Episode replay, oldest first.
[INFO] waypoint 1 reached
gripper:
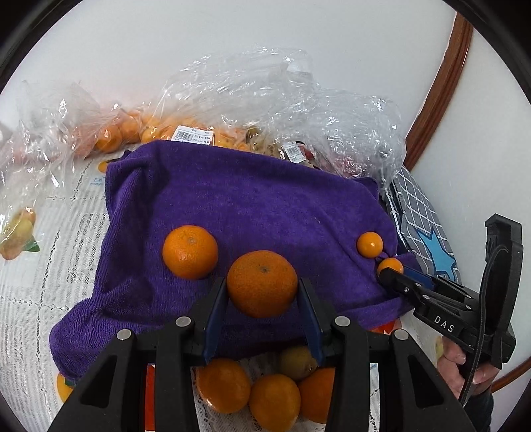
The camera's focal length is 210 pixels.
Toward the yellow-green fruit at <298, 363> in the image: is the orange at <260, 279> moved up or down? down
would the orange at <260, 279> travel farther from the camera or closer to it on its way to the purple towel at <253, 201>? farther
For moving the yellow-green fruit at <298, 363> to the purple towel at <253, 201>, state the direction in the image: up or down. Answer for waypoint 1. up
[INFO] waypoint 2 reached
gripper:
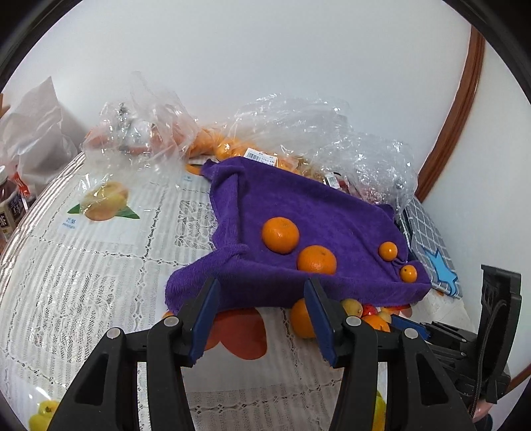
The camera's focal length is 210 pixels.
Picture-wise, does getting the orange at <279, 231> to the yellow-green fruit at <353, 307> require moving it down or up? down
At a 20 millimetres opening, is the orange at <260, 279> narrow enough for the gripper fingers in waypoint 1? nope
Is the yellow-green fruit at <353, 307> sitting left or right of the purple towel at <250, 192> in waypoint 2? right
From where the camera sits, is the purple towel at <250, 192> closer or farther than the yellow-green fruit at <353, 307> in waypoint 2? farther
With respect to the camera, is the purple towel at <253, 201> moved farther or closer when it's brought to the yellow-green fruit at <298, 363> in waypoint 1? closer
